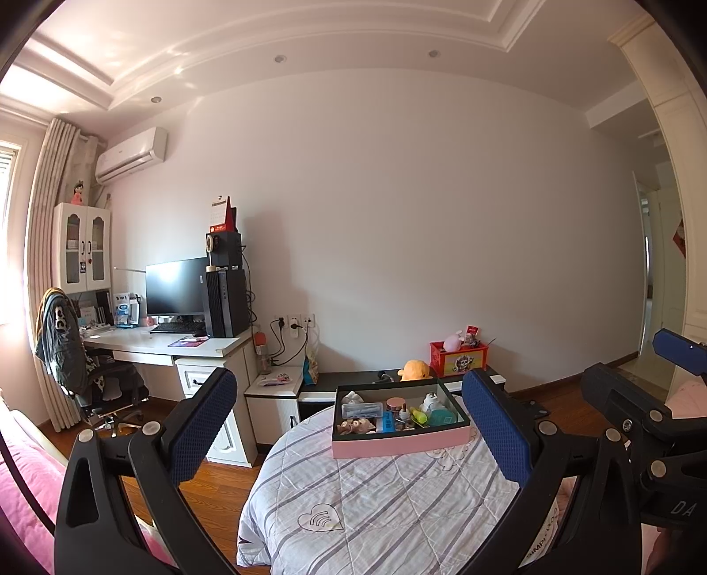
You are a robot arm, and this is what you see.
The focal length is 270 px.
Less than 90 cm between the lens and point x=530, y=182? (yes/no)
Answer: no
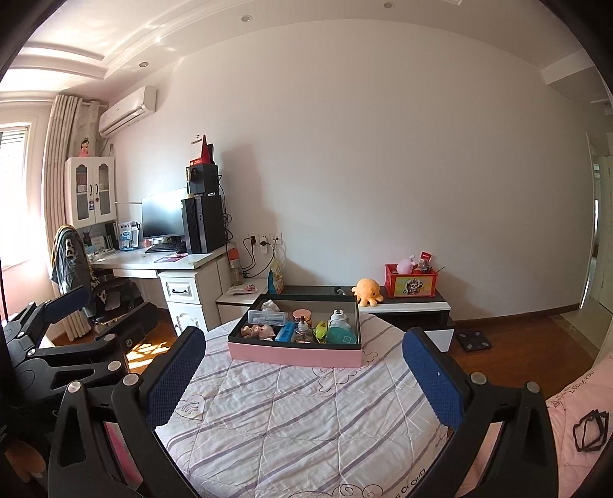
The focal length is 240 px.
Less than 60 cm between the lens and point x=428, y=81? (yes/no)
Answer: no
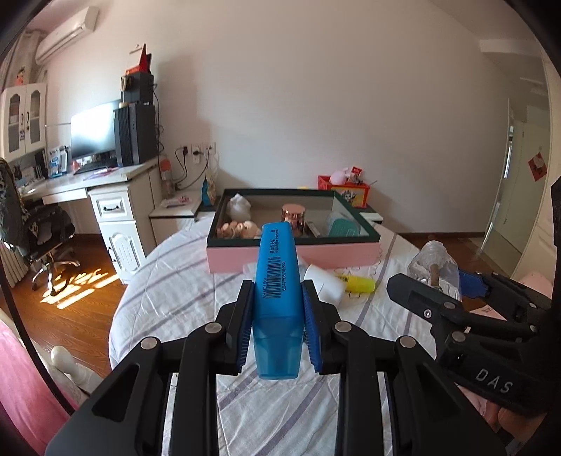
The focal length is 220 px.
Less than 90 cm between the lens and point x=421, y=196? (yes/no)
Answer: no
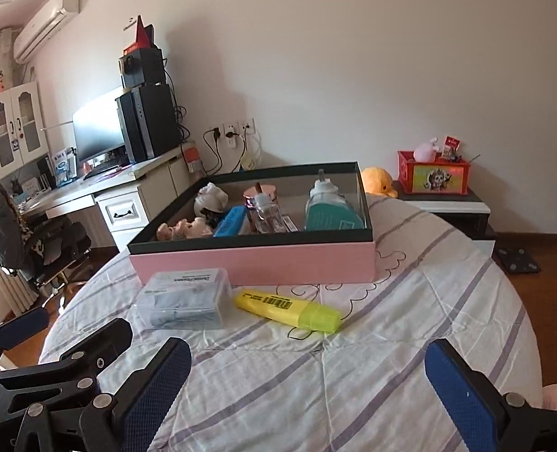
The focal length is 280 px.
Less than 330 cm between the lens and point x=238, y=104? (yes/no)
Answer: yes
